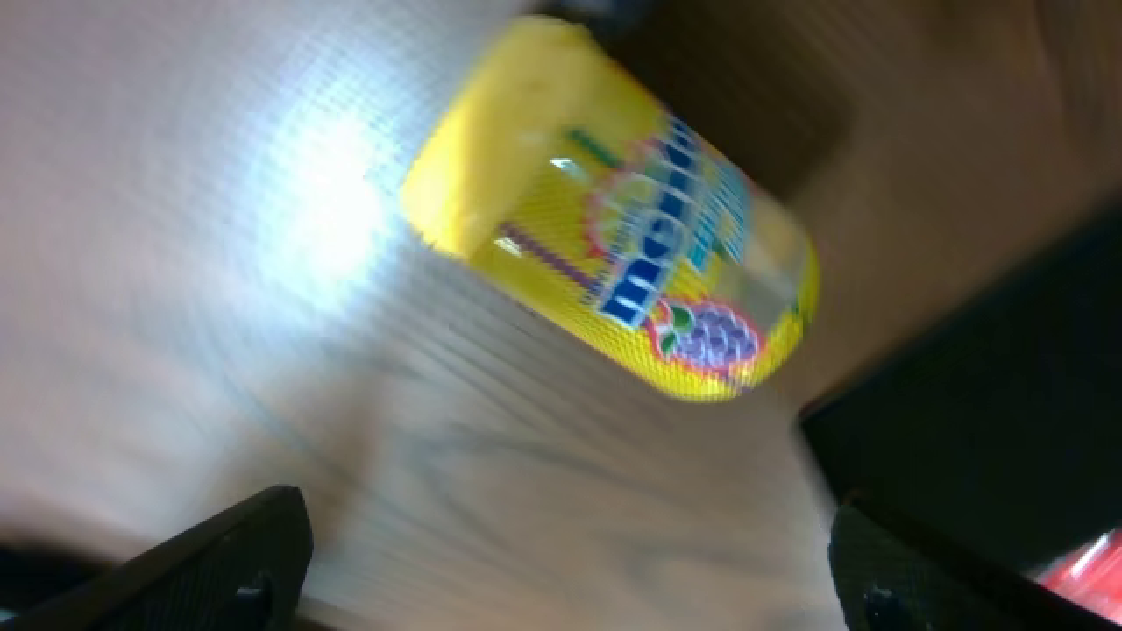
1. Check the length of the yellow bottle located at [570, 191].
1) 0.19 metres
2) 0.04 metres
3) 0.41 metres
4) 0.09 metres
4
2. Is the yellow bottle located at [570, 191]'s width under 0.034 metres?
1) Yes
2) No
2
